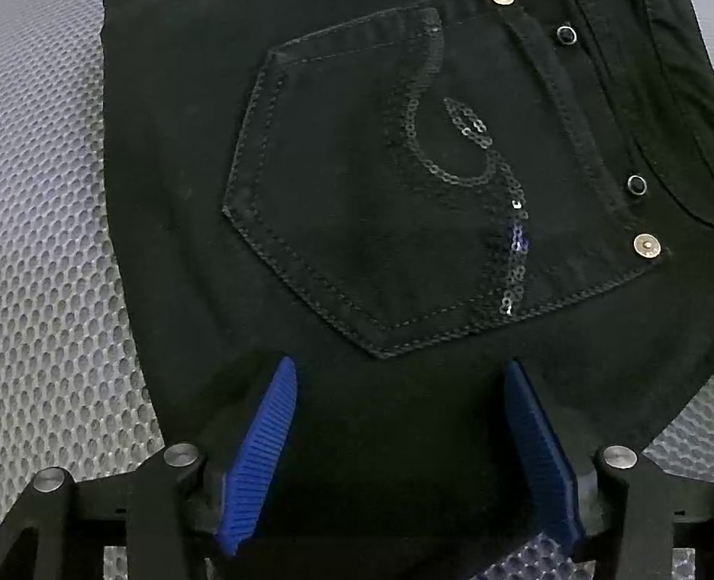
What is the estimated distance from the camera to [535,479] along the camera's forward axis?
85 mm

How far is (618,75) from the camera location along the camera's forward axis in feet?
0.474

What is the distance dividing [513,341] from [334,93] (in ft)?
0.296

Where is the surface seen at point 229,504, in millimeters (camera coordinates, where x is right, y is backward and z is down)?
(-22, -71, 36)

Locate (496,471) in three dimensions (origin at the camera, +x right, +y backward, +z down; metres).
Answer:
(0.035, -0.111, 0.047)

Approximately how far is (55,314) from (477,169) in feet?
0.479

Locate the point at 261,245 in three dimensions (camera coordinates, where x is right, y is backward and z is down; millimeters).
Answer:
(-26, -123, -12)

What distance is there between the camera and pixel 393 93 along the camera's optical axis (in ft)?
0.448

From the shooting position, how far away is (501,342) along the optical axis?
0.123 meters

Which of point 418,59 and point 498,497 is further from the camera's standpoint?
point 418,59

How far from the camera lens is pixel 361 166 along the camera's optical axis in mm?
131

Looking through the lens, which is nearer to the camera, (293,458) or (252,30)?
(293,458)

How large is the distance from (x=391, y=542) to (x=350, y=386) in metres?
0.042

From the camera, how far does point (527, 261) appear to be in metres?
0.129

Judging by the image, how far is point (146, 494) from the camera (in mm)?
68

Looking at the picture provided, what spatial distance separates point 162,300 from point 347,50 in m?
0.095

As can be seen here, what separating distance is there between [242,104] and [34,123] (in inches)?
4.45

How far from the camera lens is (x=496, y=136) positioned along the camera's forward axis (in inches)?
5.39

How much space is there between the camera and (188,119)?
0.423ft

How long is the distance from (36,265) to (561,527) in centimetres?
17.4

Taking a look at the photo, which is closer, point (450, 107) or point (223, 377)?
point (223, 377)
